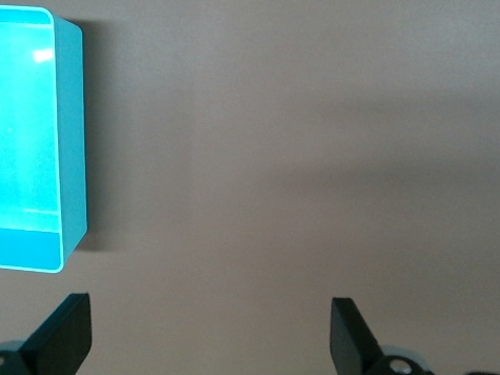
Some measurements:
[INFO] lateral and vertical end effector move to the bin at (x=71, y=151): left by 8.0 inches; up by 1.9 inches
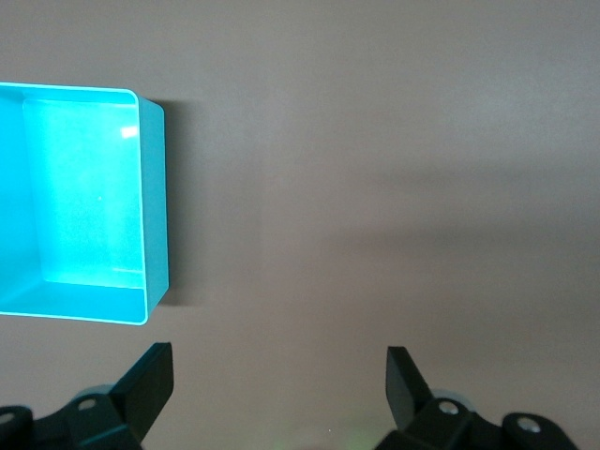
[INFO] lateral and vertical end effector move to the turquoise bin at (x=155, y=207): left by 8.0 inches; up by 2.4 inches
